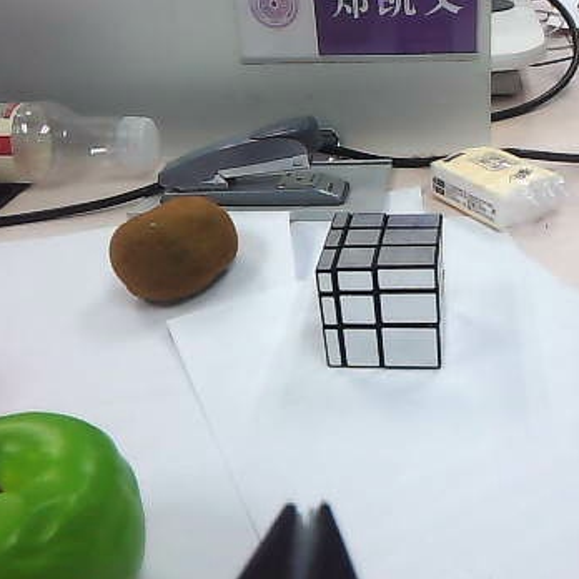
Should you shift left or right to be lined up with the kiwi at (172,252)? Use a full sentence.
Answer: Relative to the gripper, the kiwi at (172,252) is on the left.
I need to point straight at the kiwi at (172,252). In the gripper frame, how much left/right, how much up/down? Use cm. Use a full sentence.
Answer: In the gripper's own frame, pointing the fingers straight at the kiwi at (172,252) calls for a shift of 11.2 centimeters to the left and 15.7 centimeters down.
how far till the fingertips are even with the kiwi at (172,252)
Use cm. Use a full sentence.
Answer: Along the gripper's pointing direction, the kiwi at (172,252) lies ahead of the fingertips by 29.1 centimeters.
